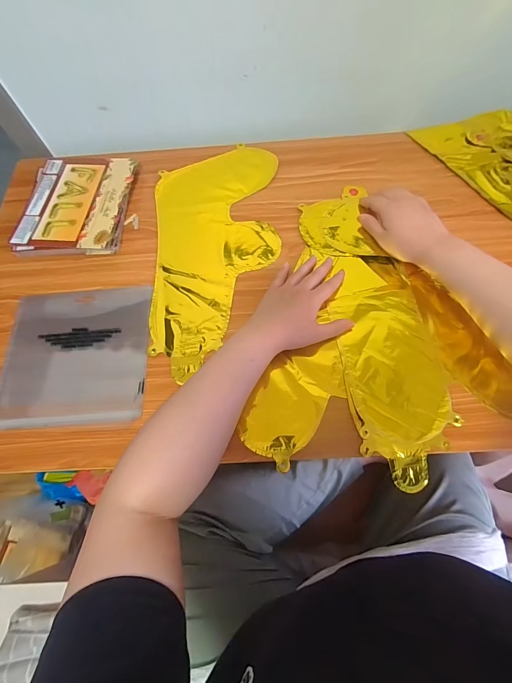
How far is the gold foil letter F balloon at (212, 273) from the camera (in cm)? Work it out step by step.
Edge pixels: (192, 164), (185, 382)
Physical size ≈ 33.8 cm
Apparent size = √((192 - 185)² + (382 - 164)²) = 218 px
Focal length ≈ 310 px
Depth = focal length × physical size / apparent size = 310 × 33.8 / 218 = 48.1 cm
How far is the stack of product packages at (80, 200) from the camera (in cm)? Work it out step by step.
Edge pixels: (11, 248), (136, 164)
Physical size ≈ 25.2 cm
Apparent size = √((136 - 11)² + (248 - 164)²) = 151 px
Depth = focal length × physical size / apparent size = 310 × 25.2 / 151 = 51.7 cm
